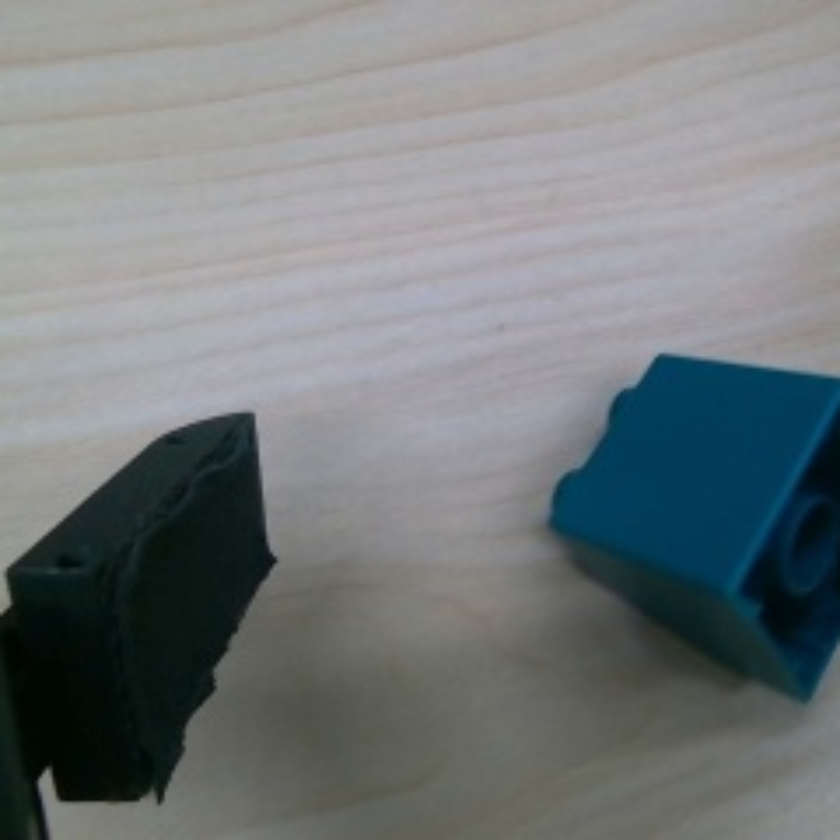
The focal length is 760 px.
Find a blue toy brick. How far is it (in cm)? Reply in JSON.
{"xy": [708, 509], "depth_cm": 9.5}
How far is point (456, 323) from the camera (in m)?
0.128
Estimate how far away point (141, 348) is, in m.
0.125
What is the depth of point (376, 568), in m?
0.115
